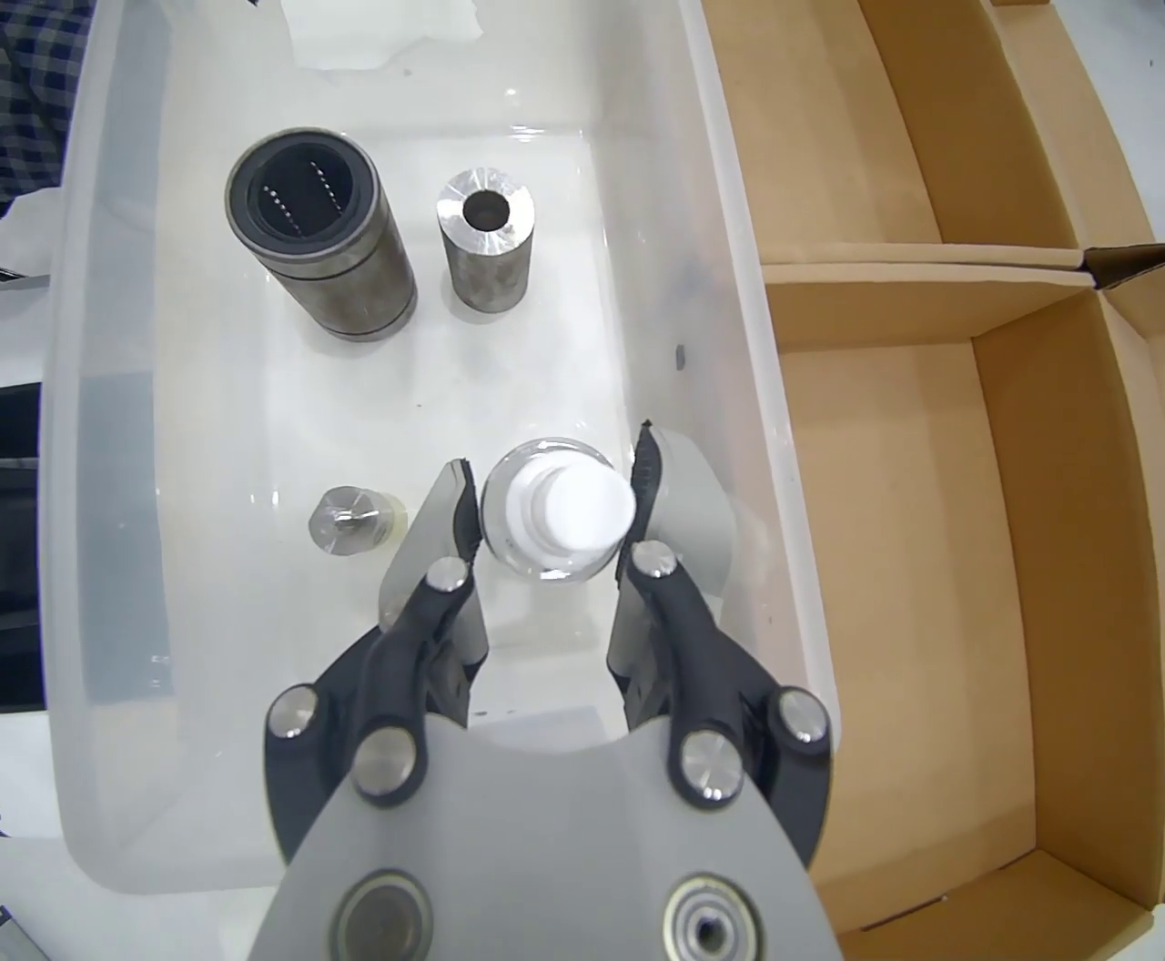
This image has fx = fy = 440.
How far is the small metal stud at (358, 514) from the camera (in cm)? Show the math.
True span ≈ 2.5 cm
Opposite edges: (358, 487), (358, 553)
Apparent span = 553 − 487 = 66 px
Distance = focal length × true span ÷ apparent span = 440 × 2.5 ÷ 66 = 16.7 cm
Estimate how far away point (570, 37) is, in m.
0.18
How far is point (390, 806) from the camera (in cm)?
5.3
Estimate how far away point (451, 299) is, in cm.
21.5
